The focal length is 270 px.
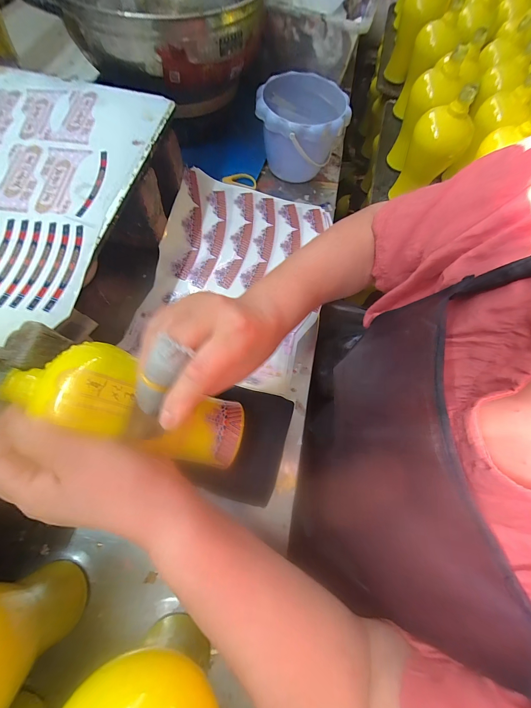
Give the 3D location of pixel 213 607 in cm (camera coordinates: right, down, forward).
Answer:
(-3.5, 17.1, 18.5)

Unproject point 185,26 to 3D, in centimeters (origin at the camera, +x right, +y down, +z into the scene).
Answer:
(-10.6, -43.3, 36.2)

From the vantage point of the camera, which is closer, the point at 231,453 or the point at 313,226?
the point at 231,453

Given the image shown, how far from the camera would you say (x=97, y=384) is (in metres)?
0.203

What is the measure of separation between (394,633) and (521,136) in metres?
0.757

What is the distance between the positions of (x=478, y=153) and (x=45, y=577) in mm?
913

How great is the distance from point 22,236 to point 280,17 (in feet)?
2.244

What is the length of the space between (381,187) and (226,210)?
1.397 ft

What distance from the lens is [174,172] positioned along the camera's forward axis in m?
0.428

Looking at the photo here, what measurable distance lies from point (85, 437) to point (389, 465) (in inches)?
9.05

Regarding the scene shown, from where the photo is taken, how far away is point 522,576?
5.80 inches

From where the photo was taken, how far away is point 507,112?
55.1 cm

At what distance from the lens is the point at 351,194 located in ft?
3.476

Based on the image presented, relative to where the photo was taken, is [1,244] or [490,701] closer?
[490,701]

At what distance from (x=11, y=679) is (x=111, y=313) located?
0.376m

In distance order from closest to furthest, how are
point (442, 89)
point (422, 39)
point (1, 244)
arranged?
point (1, 244) → point (442, 89) → point (422, 39)

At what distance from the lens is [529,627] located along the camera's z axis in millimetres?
141

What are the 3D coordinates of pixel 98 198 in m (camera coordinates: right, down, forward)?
(-0.197, -0.184, 0.322)

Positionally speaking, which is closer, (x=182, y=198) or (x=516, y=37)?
(x=182, y=198)

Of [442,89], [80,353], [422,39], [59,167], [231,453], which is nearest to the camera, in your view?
[80,353]

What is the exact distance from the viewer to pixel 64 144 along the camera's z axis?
1.144ft

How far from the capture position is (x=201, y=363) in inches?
6.86

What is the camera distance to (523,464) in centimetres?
16.6
